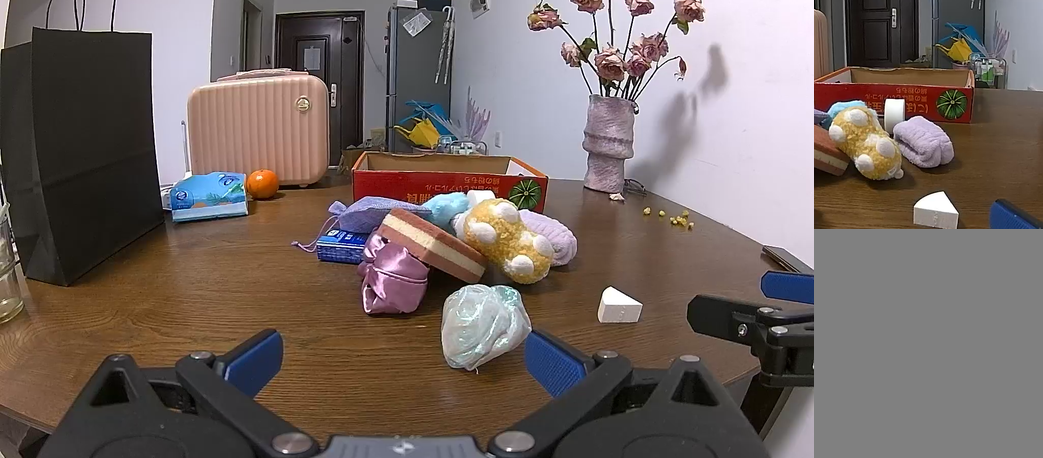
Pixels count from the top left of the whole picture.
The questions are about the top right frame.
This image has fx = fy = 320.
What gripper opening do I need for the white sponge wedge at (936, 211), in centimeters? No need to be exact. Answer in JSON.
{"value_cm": 4}
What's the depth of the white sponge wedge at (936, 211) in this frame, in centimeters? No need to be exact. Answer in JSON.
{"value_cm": 29}
